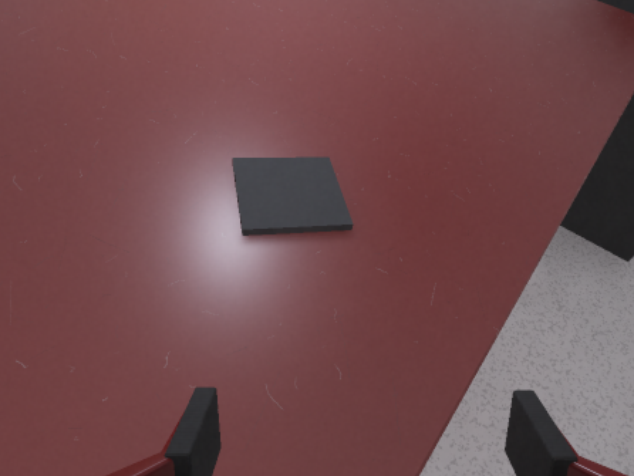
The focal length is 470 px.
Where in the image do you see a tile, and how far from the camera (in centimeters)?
[289,196], 37.4 centimeters

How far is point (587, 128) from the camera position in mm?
544

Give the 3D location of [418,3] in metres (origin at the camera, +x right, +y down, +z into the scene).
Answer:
(0.165, -0.382, 0.754)

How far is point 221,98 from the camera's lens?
470mm

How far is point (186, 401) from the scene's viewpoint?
0.847 feet

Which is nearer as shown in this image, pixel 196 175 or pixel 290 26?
pixel 196 175

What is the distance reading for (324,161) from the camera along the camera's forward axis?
0.413 metres

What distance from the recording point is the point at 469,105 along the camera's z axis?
1.766 feet

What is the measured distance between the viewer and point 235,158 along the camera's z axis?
1.305 feet

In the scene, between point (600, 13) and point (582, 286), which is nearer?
point (600, 13)

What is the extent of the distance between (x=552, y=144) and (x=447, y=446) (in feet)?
2.571

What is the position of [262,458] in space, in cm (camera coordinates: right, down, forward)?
(-2.8, 11.3, 24.3)

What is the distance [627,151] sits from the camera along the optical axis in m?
1.383

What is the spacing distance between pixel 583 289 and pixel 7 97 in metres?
1.532

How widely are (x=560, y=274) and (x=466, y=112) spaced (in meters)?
1.154

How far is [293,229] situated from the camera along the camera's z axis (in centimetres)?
35.3

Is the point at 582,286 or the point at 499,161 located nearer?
the point at 499,161

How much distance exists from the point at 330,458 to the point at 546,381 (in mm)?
1142
